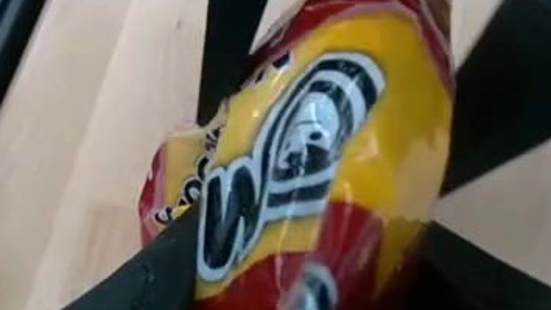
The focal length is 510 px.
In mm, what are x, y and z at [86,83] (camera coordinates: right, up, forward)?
(-81, 31, 210)

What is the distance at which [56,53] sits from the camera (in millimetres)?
219

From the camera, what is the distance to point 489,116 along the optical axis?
109 mm

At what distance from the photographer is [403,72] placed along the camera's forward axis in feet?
0.225

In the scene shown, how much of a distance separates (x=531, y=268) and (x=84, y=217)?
0.494ft

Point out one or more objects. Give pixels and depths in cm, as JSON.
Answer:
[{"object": "packet", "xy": [324, 167], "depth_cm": 6.6}]

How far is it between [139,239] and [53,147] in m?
0.057

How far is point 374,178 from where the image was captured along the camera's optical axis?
0.064 metres

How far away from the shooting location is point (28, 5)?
23.1 centimetres

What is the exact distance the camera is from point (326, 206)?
0.064 metres

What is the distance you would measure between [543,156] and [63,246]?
0.169 meters

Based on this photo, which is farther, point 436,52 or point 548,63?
point 548,63

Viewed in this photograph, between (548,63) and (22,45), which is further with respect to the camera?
(22,45)

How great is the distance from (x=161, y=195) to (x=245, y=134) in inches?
1.68

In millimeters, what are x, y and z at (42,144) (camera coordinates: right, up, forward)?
(-96, 4, 201)

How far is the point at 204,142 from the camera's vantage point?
0.346 ft

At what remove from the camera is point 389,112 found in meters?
0.066

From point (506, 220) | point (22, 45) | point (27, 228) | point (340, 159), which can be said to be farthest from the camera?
point (22, 45)
